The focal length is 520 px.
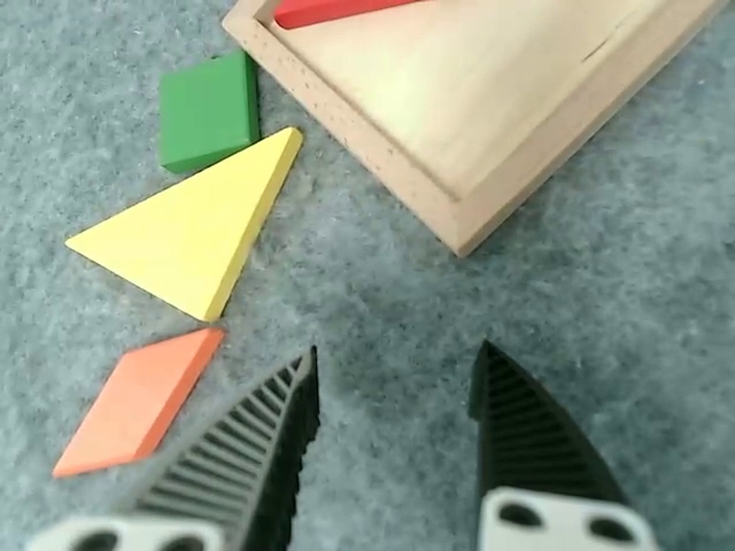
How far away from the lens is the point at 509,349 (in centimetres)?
14.3

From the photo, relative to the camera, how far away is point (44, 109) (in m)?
0.22

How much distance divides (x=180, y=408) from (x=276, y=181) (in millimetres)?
81

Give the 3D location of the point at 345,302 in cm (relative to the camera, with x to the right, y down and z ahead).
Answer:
(-0.7, 0.8, 16.0)

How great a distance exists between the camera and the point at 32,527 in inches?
7.19

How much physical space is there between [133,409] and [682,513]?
157 mm

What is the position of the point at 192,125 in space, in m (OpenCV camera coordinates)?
(-0.060, -0.052, 0.179)

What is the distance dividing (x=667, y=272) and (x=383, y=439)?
0.09 m

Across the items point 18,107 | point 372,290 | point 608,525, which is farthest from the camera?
point 18,107

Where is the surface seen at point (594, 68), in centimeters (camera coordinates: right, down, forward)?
(6.3, -5.8, 14.4)

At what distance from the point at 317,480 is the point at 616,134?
0.13 metres

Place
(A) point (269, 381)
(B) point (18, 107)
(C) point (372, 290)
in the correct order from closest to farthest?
(A) point (269, 381)
(C) point (372, 290)
(B) point (18, 107)

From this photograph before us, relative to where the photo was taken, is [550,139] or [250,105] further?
[250,105]

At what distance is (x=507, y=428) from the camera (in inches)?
3.78

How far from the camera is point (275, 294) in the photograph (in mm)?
168

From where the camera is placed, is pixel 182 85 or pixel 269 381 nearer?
pixel 269 381

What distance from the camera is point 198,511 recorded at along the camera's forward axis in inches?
3.07

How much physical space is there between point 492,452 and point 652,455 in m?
0.06

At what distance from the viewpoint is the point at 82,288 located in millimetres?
195

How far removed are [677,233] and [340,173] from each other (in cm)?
9.7

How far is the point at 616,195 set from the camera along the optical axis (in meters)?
0.14

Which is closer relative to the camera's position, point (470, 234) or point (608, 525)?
point (608, 525)

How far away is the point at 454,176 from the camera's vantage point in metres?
0.15
